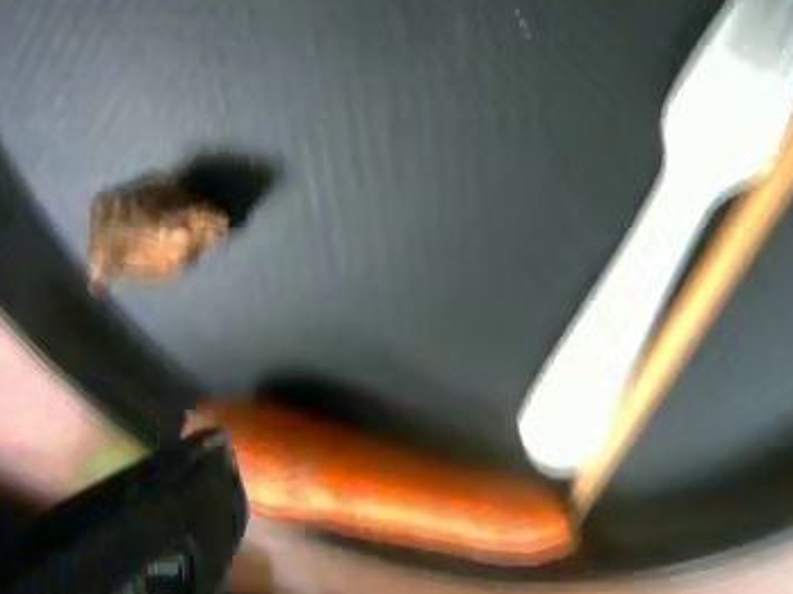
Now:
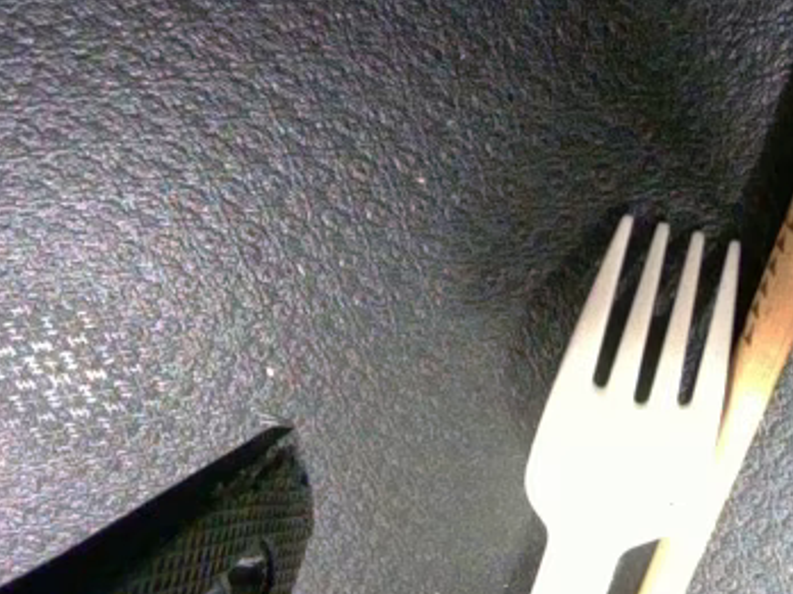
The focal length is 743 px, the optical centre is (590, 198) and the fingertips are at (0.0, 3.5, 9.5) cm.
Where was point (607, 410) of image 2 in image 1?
[738, 73]
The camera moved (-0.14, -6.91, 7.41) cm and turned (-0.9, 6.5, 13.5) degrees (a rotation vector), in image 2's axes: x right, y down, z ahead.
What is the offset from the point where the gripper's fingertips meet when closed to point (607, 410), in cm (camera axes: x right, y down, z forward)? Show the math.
In image 1: (738, 73)
Lens distortion: small
With the camera's turn undone = (738, 73) rotated by (0.9, -6.5, -13.5) degrees = (619, 42)
Shift in y = 42 − 410 = -368 px
Pixels from centre = 42 − 198 = -156 px
Depth = (focal length × move down − pixels from centre × move ahead) ÷ shift = (743 × (-6.91) − (-156) × 7.41) ÷ (-368) = (-5134.13 − (-1155.96)) ÷ (-368) = -3978.17 ÷ (-368) = 10.8 cm
Right of the camera = (x − centre x) × depth ÷ focal length = (607 − 590) × 10.8 ÷ 743 = 0.2 cm
Down from the camera = (y − centre y) × depth ÷ focal length = (410 − 198) × 10.8 ÷ 743 = 3.1 cm
Offset = (right, down, depth) − fingertips = (0.2, 3.1, 10.8) − (0.0, 3.5, 9.5) = (0.2, -0.4, 1.3) cm
Is that point where the fingertips would close? maybe
